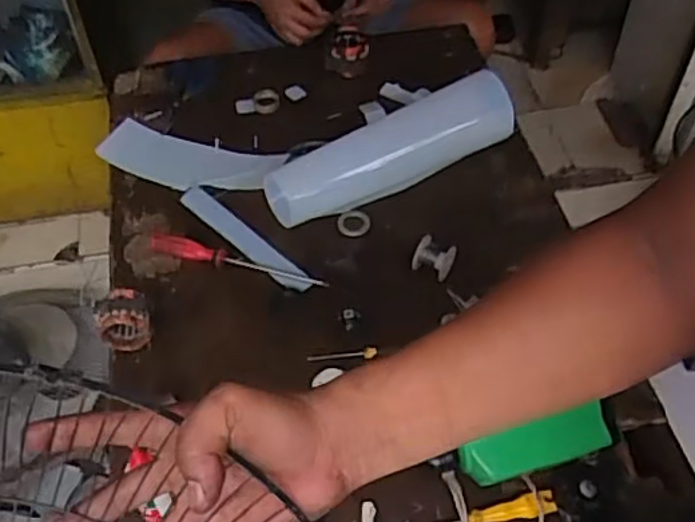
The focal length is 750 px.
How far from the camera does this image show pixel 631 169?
188.4 cm

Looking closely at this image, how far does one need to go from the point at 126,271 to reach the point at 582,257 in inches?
30.42

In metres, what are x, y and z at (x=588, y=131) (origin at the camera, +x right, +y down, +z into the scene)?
(0.631, -0.336, 1.992)

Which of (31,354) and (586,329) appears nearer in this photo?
(586,329)

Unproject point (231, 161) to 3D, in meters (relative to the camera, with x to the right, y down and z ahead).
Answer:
(-0.182, -0.156, 1.188)

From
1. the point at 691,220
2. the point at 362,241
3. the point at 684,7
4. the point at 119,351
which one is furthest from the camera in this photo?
the point at 684,7

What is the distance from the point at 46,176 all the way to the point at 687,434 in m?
1.50

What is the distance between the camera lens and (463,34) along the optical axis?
1.41 metres

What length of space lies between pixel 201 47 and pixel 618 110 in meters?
1.07

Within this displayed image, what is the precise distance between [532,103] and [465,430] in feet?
5.90

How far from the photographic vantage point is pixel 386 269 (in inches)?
40.35

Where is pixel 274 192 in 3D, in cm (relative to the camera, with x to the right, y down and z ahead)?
(-10.5, -9.9, 108.7)

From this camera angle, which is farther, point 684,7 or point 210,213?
point 684,7

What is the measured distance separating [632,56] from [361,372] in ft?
5.89

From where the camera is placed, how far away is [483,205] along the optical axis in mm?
1105

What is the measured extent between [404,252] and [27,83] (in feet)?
3.29

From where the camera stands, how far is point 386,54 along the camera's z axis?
133.9 cm

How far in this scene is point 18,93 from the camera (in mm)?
1589

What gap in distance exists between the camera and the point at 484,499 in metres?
0.81

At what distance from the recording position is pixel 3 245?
1769 mm

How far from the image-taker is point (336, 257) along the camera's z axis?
1.04 metres

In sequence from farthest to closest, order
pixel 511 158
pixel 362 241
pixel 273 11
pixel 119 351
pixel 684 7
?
pixel 684 7 > pixel 273 11 > pixel 511 158 > pixel 362 241 > pixel 119 351
